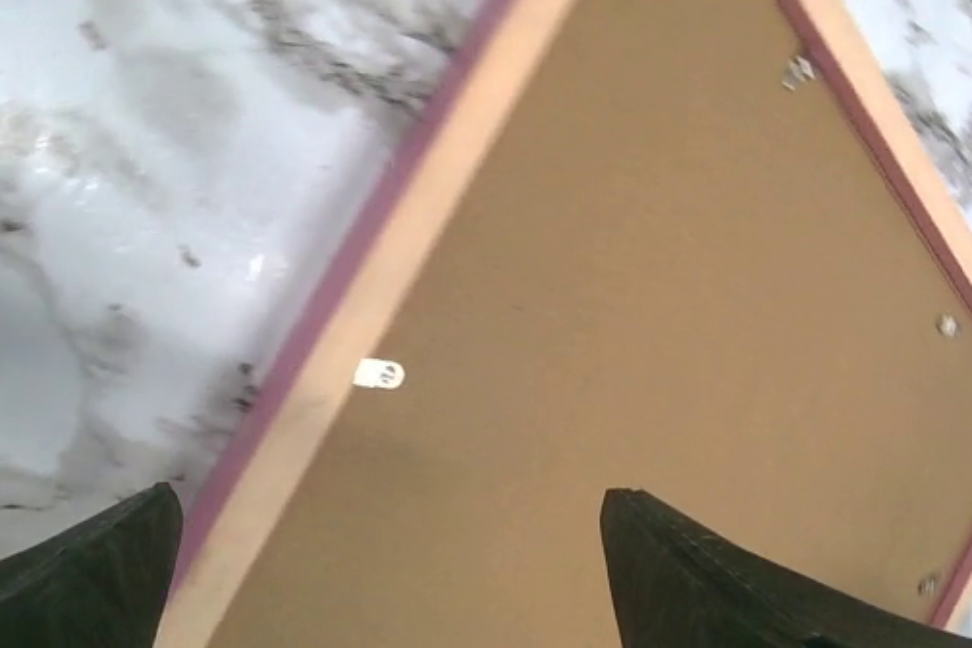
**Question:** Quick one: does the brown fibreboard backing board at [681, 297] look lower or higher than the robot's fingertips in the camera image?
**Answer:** higher

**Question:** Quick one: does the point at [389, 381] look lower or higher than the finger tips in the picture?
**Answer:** higher

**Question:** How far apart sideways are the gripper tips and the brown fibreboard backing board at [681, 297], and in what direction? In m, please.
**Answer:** right: 0.098

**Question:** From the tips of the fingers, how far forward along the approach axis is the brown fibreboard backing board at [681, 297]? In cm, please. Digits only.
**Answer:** 12.4

